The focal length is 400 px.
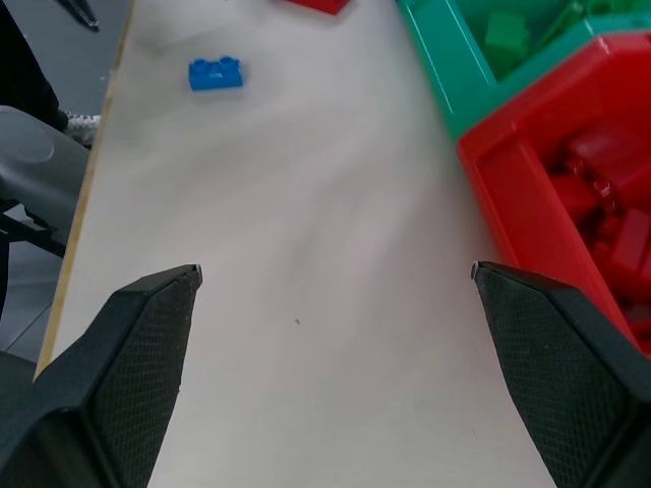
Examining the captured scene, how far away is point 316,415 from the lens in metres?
0.149

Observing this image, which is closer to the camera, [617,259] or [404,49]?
[617,259]

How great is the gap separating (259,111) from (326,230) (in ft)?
0.302

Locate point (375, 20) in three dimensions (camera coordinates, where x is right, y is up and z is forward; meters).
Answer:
(0.039, 0.157, 0.284)

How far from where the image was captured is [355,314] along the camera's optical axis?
170mm

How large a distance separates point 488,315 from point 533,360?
0.021m

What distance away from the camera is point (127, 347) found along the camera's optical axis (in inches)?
2.48

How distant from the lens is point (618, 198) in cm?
15.7

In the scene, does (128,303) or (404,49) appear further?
(404,49)

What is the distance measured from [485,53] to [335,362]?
0.180m

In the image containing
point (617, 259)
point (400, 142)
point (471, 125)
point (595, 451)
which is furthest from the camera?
point (400, 142)

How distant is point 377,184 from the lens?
0.206 meters

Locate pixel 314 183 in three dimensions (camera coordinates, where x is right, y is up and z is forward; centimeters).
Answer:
(-0.3, 3.0, 20.7)

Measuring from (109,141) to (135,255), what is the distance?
79mm

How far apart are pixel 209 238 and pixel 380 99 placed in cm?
13.2

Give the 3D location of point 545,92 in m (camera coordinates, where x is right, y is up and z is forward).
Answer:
(0.087, 0.058, 0.154)

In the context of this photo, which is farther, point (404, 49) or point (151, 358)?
point (404, 49)

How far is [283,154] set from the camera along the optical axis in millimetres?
218

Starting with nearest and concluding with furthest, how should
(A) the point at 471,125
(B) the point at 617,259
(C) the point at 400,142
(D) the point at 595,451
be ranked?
1. (D) the point at 595,451
2. (B) the point at 617,259
3. (A) the point at 471,125
4. (C) the point at 400,142

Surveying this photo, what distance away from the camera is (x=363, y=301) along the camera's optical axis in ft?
0.567

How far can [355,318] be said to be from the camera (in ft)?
0.554

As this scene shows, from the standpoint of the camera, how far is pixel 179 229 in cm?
19.4

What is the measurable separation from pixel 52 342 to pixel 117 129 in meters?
0.123
